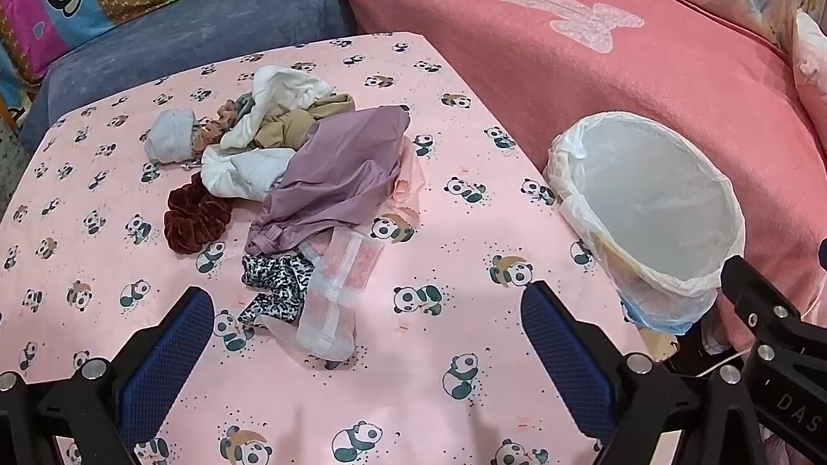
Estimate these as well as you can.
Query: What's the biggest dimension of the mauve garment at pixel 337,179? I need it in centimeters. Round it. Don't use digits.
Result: Thirteen centimetres
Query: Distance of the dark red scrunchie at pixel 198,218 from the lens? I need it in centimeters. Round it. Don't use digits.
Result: Twenty-nine centimetres
